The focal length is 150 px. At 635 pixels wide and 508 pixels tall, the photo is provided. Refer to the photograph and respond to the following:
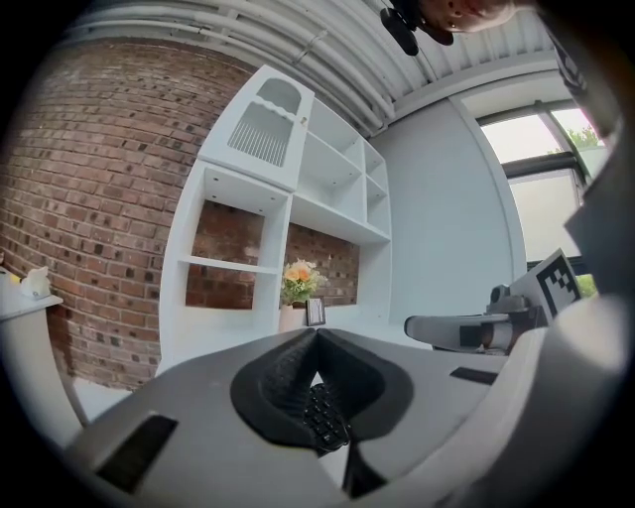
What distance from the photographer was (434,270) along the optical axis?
79.6 cm

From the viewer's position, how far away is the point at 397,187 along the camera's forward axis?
3.736ft

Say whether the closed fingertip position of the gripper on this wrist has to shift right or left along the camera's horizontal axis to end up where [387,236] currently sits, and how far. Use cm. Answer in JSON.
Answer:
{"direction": "right", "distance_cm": 39.7}

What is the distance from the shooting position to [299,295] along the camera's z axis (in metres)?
0.48

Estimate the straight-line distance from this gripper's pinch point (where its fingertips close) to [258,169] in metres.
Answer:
0.42

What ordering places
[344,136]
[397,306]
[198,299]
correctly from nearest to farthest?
[198,299] < [344,136] < [397,306]

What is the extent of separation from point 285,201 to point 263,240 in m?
0.18

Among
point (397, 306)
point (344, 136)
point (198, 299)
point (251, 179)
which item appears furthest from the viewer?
point (397, 306)

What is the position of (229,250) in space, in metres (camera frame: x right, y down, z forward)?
(-0.363, -0.008, 0.575)

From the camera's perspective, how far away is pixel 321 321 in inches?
27.97

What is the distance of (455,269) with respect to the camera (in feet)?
2.30

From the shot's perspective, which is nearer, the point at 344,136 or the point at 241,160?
the point at 241,160

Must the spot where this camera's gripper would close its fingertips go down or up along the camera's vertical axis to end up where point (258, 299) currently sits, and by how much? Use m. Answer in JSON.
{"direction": "down", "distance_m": 0.108}

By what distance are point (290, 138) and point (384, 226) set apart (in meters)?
0.71

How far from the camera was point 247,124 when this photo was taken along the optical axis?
1.145 ft

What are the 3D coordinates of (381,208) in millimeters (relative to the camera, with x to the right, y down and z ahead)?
(417, -281, 901)

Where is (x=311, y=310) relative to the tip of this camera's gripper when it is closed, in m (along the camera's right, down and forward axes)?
(-0.035, 0.225, 0.584)

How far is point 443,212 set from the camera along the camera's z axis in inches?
32.85

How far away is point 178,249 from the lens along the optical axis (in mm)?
255

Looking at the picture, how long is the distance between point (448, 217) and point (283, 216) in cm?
105.9

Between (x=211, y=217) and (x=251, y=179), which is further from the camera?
(x=211, y=217)

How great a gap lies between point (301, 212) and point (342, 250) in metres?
0.52

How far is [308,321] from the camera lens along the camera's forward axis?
67.2 cm

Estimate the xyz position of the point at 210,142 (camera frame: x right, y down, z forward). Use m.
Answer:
(-0.273, -0.285, 0.287)

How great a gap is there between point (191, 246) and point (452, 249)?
4.294ft

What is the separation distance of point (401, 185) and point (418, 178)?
15.2cm

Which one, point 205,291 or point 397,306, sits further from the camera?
point 397,306
